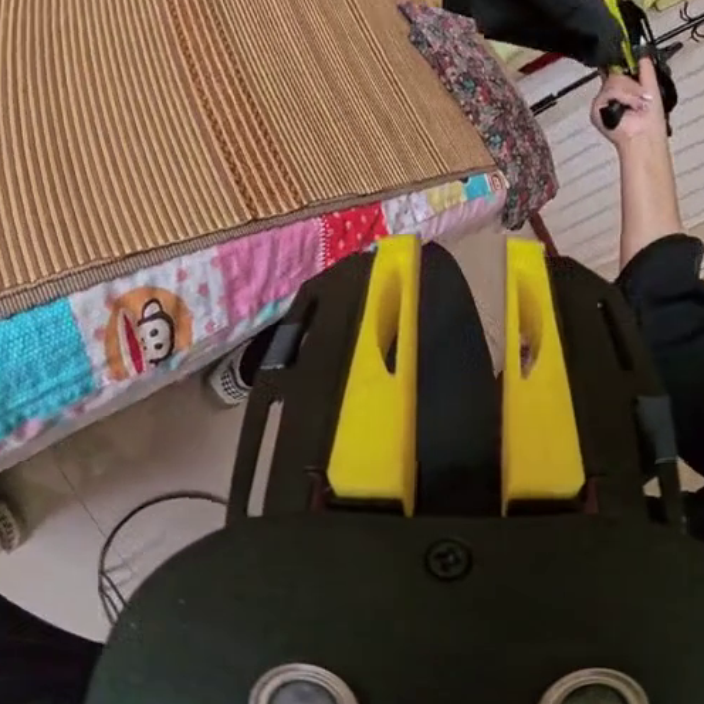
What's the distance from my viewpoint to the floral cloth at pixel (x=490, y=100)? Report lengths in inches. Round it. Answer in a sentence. Its depth is about 29 inches.
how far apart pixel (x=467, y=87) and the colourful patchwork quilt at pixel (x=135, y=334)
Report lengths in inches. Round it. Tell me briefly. Roughly 31 inches in a straight line.
